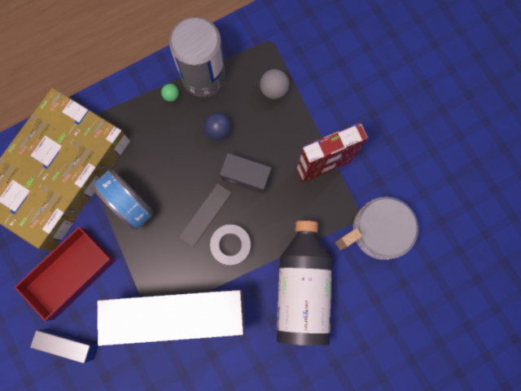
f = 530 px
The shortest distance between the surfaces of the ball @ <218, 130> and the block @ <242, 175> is 27 millimeters.
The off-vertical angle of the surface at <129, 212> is 50 deg.
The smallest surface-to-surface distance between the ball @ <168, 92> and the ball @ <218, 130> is 57 millimeters.
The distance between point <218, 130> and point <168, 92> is 96 millimeters.
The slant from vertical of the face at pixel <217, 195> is 90 deg.
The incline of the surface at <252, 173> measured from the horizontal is 0 deg.
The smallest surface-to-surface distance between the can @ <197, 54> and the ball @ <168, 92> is 11 millimeters.
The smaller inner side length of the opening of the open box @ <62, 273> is 59 millimeters.
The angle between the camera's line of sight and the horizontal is 80 deg.
